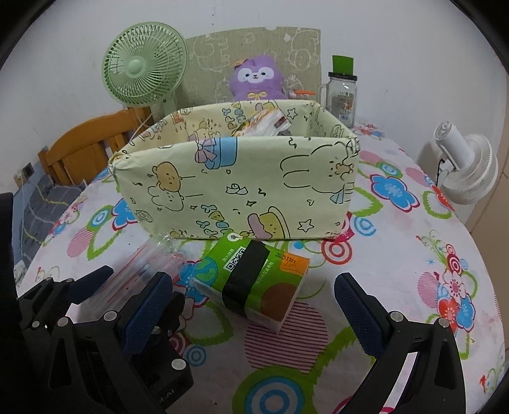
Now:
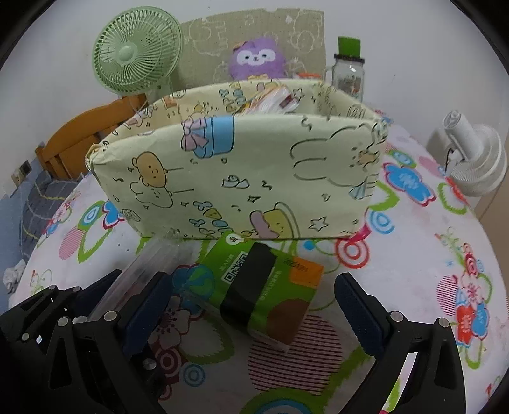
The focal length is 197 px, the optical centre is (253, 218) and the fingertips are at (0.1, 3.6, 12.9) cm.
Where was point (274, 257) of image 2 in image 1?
[267, 251]
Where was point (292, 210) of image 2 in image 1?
[283, 214]
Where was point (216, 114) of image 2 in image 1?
[219, 131]
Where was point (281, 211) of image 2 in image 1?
[273, 214]
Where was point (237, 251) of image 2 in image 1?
[236, 246]
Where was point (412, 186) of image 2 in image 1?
[396, 194]
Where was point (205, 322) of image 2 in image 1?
[207, 308]
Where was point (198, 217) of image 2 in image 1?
[204, 218]
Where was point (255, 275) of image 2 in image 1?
[252, 265]
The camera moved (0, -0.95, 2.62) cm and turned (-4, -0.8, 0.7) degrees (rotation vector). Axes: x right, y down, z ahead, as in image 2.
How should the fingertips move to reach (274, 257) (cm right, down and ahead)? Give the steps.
Same point in image 1: (267, 251)
Lens distortion: small
With the camera's turn undone = (267, 251) rotated by (4, 0.8, -0.7) degrees = (270, 237)
Parallax in y = 237 - 257 = -20 px
Pixels from centre = 237 - 218 = 19 px
Depth = (focal length * move down - pixels from centre * move ahead) / parallax = (197 * (-0.95) - 19 * 2.62) / (-20) = (-187.15 - 49.78) / (-20) = -236.93 / (-20) = 11.8 cm
Right of the camera = (x - centre x) * depth / focal length = (274 - 253) * 11.8 / 197 = 1.3 cm
Down from the camera = (y - centre y) * depth / focal length = (257 - 218) * 11.8 / 197 = 2.3 cm
From the fingertips = (right, down, depth) - fingertips = (1.3, 2.3, 11.8) - (0.1, 3.6, 12.9) = (1.2, -1.3, -1.1) cm
Would the fingertips close on that exact spot? maybe
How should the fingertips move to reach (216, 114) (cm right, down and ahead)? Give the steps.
Same point in image 1: (219, 131)
Lens distortion: too large to triangulate
Depth: about 21.1 cm
Right of the camera: about -4.4 cm
Down from the camera: about -12.5 cm
From the fingertips = (right, down, depth) - fingertips = (-4.4, -12.5, 21.1) - (0.1, 3.6, 12.9) = (-4.5, -16.1, 8.2) cm
Would the fingertips close on that exact spot? no
